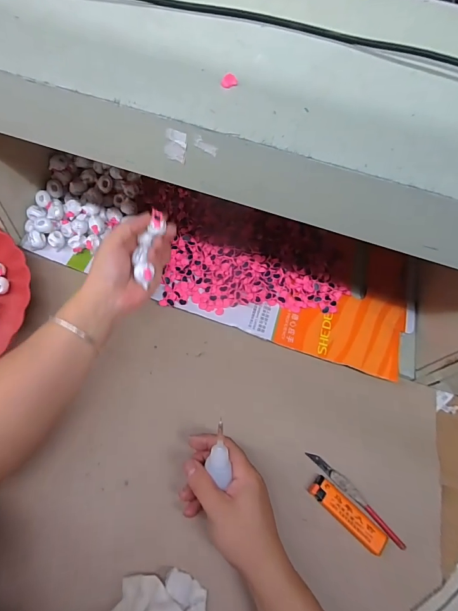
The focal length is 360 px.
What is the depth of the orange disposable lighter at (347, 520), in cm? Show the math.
Opposite edges: (312, 481), (384, 549)
True span ≈ 10.3 cm
Span in pixels = √((384 - 312)² + (549 - 481)²) = 99 px
Distance = focal length · true span / span in pixels = 360 · 10.3 / 99 = 37.5 cm
